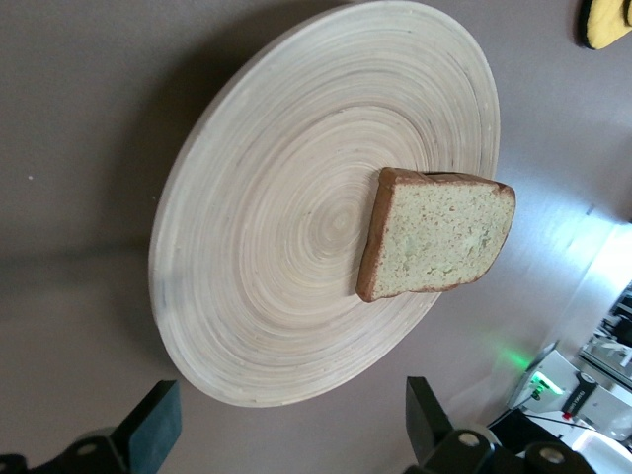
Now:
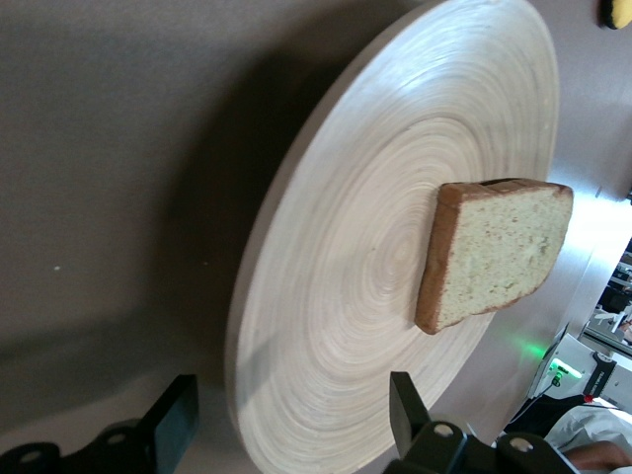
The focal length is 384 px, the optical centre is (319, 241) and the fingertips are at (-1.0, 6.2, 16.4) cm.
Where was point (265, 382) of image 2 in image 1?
[189, 299]
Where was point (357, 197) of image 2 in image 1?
[290, 162]
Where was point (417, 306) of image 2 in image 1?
[358, 276]
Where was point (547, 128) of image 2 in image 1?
[490, 130]
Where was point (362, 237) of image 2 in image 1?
[297, 200]
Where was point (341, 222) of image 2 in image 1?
[272, 182]
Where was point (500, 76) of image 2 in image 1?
[434, 77]
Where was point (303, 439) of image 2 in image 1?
[228, 362]
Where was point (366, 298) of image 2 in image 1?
[303, 257]
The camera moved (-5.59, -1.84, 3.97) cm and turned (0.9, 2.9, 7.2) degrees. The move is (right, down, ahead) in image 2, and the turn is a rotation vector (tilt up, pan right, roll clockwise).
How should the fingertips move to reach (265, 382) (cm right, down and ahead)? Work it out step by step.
In image 1: (189, 299)
Lens distortion: small
Without the rotation = (189, 299) rotated by (-0.9, -2.9, -7.2) degrees = (176, 324)
Parallax in x = 176 - 265 = -89 px
Pixels from centre = 176 - 319 = -143 px
Depth = (focal length * move right - pixels from centre * move ahead) / parallax = (384 * (-5.59) - (-143) * 3.97) / (-89) = (-2146.56 - (-567.71)) / (-89) = -1578.85 / (-89) = 17.7 cm
Right of the camera = (x - centre x) * depth / focal length = (265 - 319) * 17.7 / 384 = -2.5 cm
Down from the camera = (y - centre y) * depth / focal length = (382 - 241) * 17.7 / 384 = 6.5 cm
From the fingertips = (right, down, depth) - fingertips = (-2.5, 6.5, 17.7) - (-1.0, 6.2, 16.4) = (-1.5, 0.3, 1.3) cm
Between the fingers? maybe
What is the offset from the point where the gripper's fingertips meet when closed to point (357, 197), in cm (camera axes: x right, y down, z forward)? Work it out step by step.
In image 1: (290, 162)
Lens distortion: small
Without the rotation = (290, 162) rotated by (-0.9, -2.9, -7.2) degrees = (261, 173)
Parallax in x = 261 - 357 = -96 px
Pixels from centre = 261 - 319 = -58 px
Depth = (focal length * move right - pixels from centre * move ahead) / parallax = (384 * (-5.59) - (-58) * 3.97) / (-96) = (-2146.56 - (-230.26)) / (-96) = -1916.3 / (-96) = 20.0 cm
Right of the camera = (x - centre x) * depth / focal length = (357 - 319) * 20.0 / 384 = 2.0 cm
Down from the camera = (y - centre y) * depth / focal length = (197 - 241) * 20.0 / 384 = -2.3 cm
From the fingertips = (right, down, depth) - fingertips = (2.0, -2.3, 20.0) - (-1.0, 6.2, 16.4) = (3.0, -8.5, 3.6) cm
Between the fingers? no
